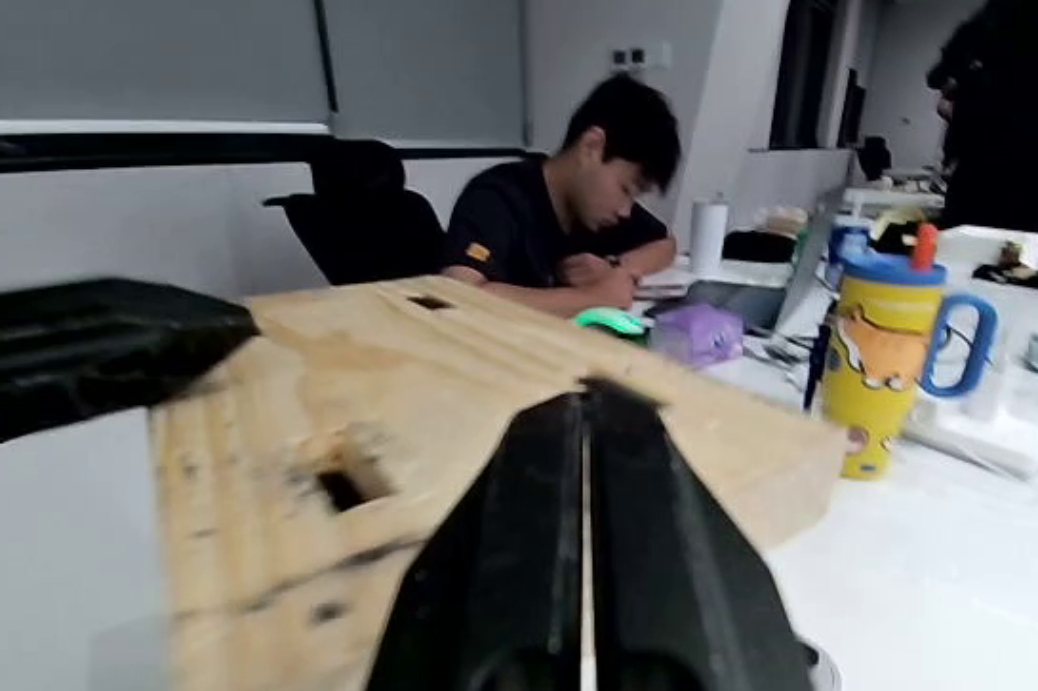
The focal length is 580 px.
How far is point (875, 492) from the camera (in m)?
0.552
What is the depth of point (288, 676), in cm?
8.9
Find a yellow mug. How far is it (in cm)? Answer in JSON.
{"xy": [892, 313], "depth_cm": 50.7}
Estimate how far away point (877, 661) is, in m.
0.368
